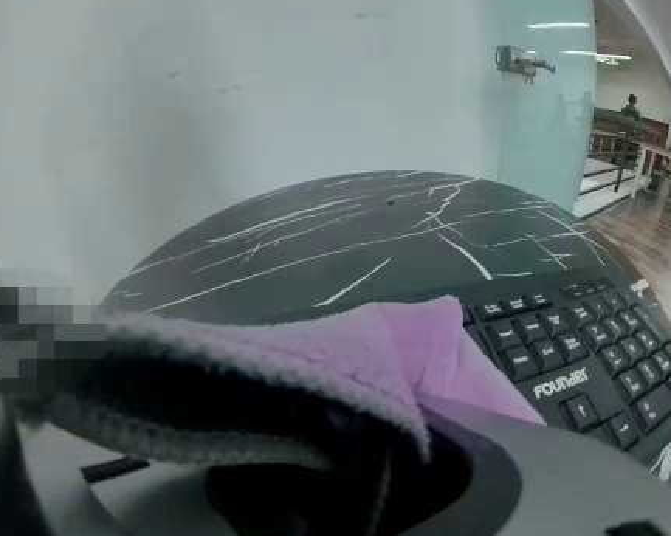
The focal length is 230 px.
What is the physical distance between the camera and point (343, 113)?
22.14 inches

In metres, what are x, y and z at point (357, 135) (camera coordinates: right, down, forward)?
(0.053, -0.367, 0.599)

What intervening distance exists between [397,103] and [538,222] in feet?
1.755

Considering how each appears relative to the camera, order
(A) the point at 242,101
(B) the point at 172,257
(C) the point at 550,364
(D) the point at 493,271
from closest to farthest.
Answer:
(C) the point at 550,364
(D) the point at 493,271
(B) the point at 172,257
(A) the point at 242,101

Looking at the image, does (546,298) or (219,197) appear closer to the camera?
(546,298)

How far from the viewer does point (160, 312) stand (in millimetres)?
262

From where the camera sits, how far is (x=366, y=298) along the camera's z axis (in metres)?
0.205

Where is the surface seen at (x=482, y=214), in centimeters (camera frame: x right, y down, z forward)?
(20.9, -7.9, 29.3)

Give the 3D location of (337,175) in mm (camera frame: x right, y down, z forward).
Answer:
(1, -252, 619)

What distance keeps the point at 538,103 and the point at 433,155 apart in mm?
416

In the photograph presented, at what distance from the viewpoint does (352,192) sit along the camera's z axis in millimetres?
470

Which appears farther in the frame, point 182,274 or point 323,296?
point 182,274

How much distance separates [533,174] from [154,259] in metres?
1.162

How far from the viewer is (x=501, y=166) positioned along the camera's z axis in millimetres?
587

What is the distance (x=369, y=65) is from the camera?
1.684 ft

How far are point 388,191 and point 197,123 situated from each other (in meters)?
0.478

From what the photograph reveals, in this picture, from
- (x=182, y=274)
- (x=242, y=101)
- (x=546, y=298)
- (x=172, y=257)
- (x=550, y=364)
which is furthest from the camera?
(x=242, y=101)

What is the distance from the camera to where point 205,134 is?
495 millimetres

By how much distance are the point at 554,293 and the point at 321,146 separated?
60.8 cm

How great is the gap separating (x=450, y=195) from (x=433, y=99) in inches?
18.14

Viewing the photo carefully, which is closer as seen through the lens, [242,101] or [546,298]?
[546,298]

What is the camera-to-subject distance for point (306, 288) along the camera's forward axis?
9.31 inches

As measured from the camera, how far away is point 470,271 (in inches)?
7.95
